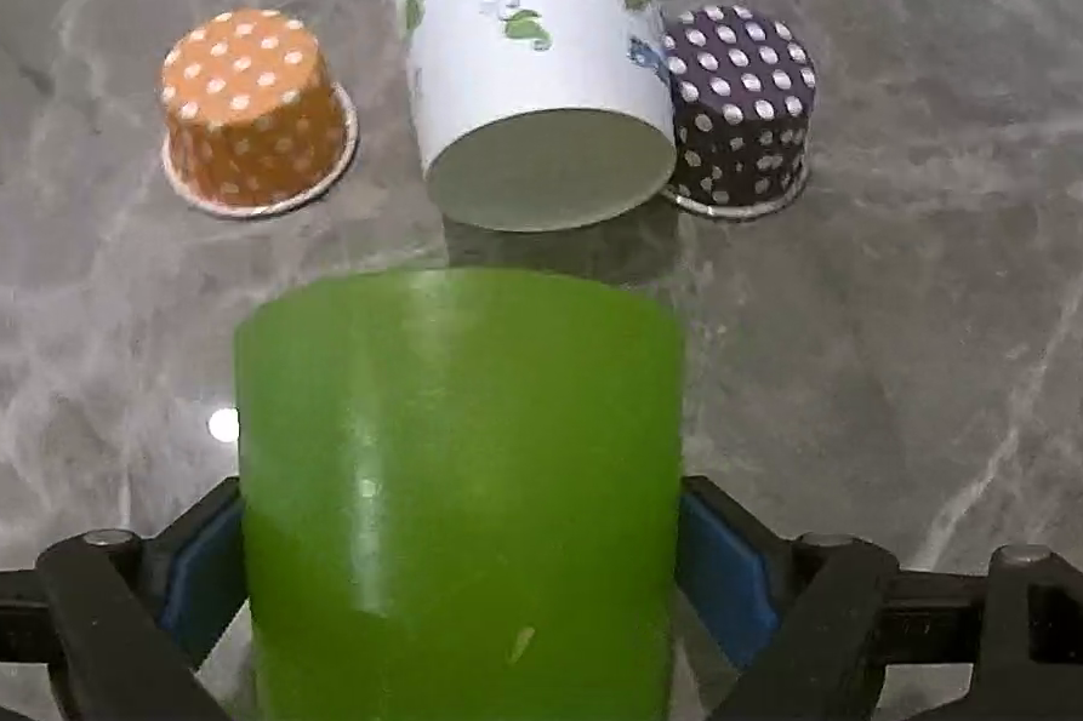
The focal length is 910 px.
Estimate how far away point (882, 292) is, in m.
0.200
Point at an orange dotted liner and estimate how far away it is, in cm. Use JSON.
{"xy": [258, 120], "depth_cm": 19.0}
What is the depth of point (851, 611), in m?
0.081
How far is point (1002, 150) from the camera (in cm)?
22.2
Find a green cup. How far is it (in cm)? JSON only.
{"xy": [461, 447], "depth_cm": 10.5}
